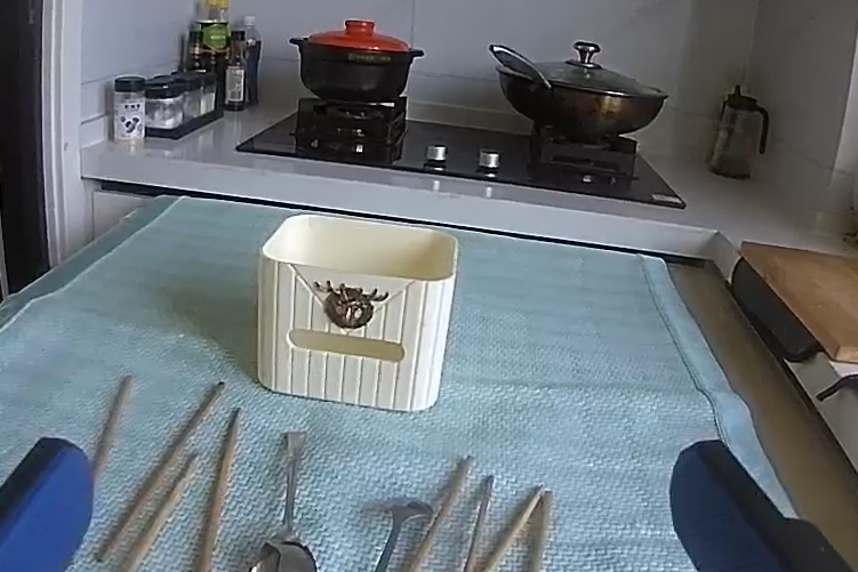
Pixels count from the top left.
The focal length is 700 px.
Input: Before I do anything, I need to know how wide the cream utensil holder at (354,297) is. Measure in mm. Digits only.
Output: 156
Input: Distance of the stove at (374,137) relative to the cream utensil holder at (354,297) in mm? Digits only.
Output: 732
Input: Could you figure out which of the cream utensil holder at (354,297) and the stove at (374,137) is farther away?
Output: stove
